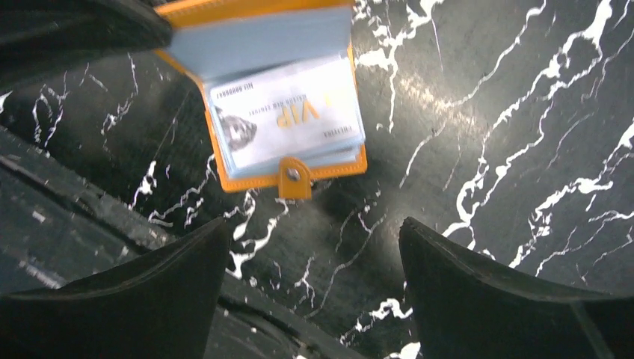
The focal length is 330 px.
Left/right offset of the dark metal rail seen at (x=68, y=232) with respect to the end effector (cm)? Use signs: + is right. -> -20.4
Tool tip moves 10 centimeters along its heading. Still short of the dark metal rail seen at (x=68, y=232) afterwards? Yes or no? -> no
